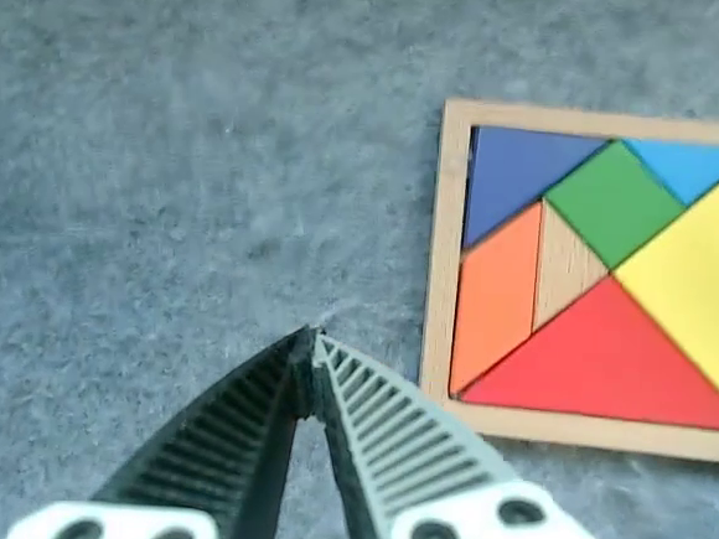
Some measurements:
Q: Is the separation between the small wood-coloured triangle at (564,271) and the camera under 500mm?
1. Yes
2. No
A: 1
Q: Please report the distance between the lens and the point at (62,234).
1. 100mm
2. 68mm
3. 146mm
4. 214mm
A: 4
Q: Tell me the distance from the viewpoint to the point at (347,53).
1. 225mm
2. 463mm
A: 1
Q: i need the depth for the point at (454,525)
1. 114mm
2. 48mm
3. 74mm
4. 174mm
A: 3
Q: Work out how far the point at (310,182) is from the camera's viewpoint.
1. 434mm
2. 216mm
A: 2
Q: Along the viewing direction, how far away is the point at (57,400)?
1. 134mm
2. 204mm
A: 2
